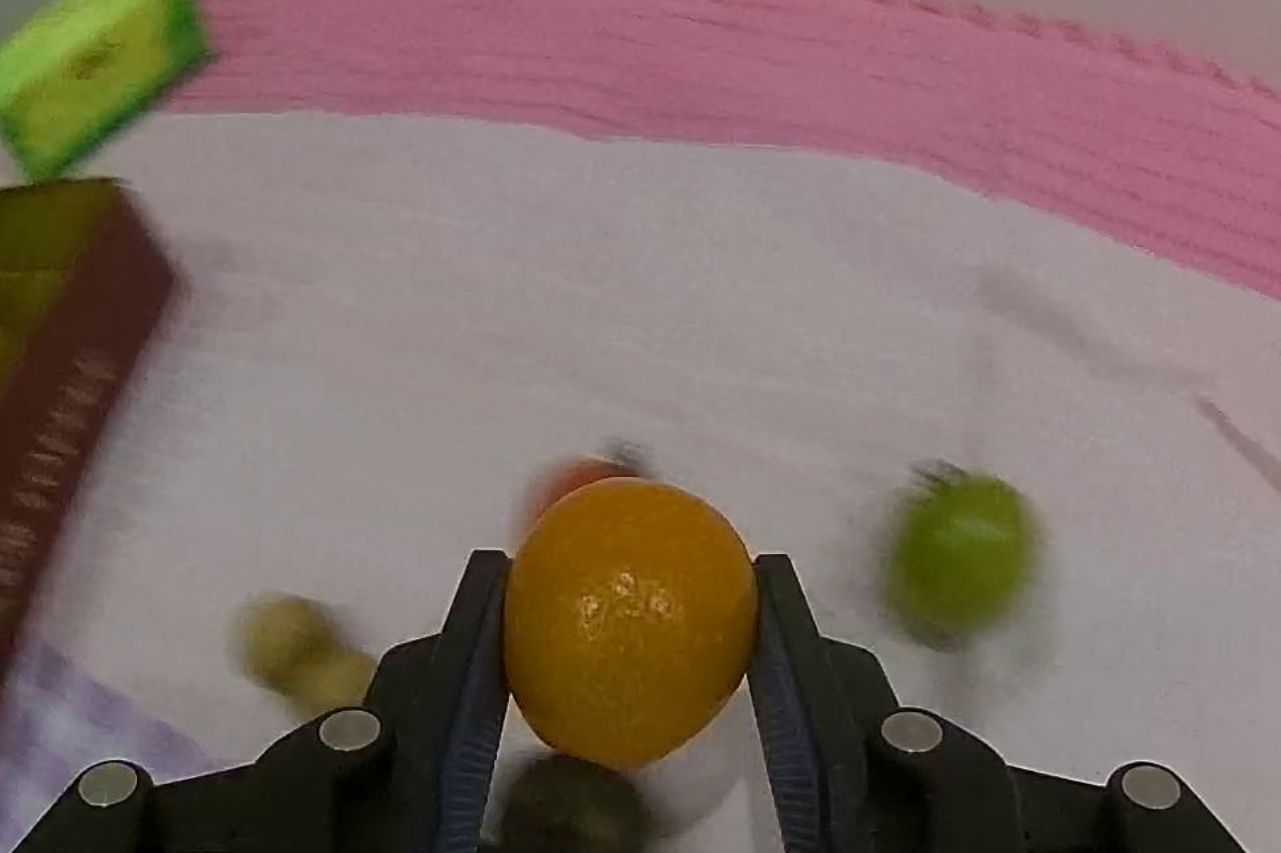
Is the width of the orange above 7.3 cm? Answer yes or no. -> no
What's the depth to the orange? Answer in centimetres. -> The estimated depth of the orange from the camera is 10.2 cm.
